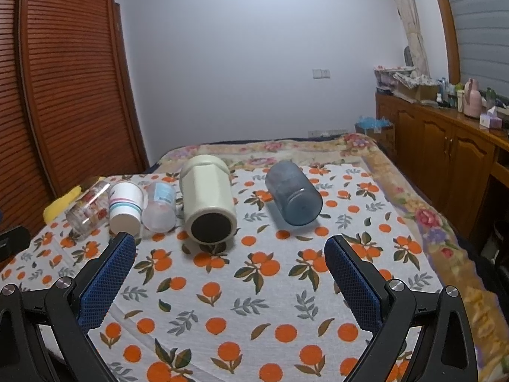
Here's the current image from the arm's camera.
Q: Image-space vertical direction needed to move the orange-print bed cover located at (255,294) onto the cream faceted plastic cup: up or down?
A: up
Q: Is the cream faceted plastic cup less than 5 cm wide from edge to edge?
A: No
